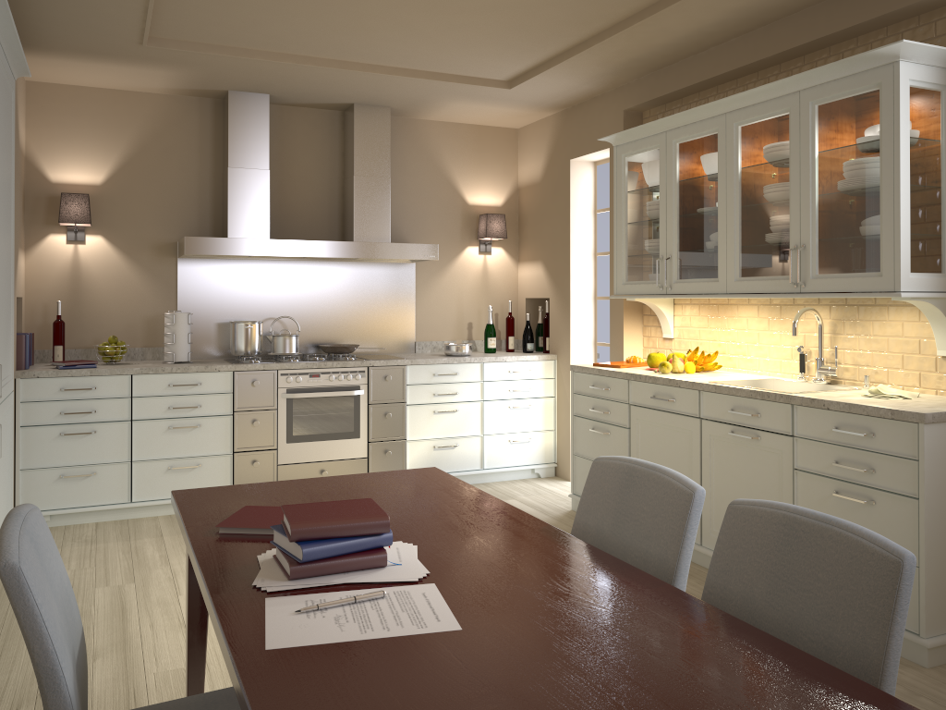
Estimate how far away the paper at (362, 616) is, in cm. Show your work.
Endpoints: (264, 624), (449, 607)
Actual span: about 29.7 cm
Span in pixels = sqrt((449 - 264)^2 + (624 - 607)^2) = 186 px
Focal length: about 820 px
Depth = focal length * actual span / span in pixels = 820 * 29.7 / 186 = 130.9 cm
